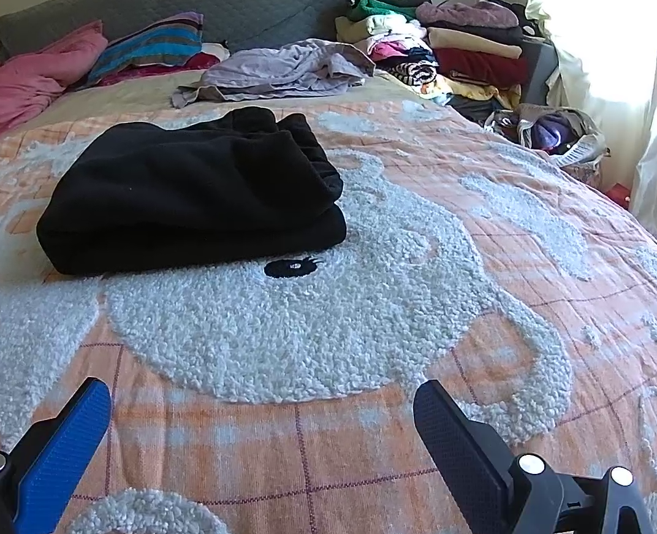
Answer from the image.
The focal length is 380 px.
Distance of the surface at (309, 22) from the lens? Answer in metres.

1.735 m

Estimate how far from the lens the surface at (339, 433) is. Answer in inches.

5.5 in

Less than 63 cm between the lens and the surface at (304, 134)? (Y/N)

Y

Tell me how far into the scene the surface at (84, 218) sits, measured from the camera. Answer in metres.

0.184 m

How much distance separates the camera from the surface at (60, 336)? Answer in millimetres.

156 mm

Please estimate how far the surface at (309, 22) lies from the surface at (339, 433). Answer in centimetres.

211.6 cm

